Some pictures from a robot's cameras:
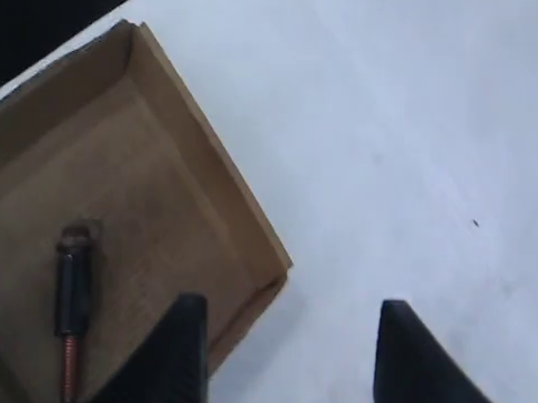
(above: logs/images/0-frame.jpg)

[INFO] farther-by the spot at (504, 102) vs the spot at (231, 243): 8.4 centimetres
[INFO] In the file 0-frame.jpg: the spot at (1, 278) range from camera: 27.0 centimetres
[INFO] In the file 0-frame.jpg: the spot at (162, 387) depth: 8.4 centimetres
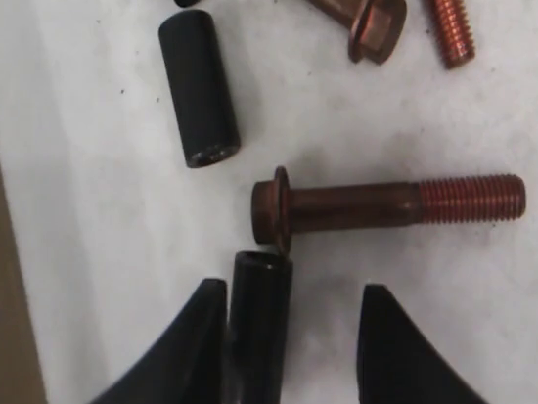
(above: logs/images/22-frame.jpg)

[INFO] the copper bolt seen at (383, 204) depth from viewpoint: 12.5 centimetres
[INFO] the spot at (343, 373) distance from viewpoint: 13.8 centimetres
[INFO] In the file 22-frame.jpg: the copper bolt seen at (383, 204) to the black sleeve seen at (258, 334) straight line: 4.7 centimetres
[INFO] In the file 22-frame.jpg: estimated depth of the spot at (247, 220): 14.4 centimetres
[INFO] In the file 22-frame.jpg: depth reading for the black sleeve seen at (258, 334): 12.8 centimetres
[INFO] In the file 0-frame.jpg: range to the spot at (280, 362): 30.0 centimetres
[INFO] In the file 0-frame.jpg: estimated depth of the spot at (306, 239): 32.2 centimetres
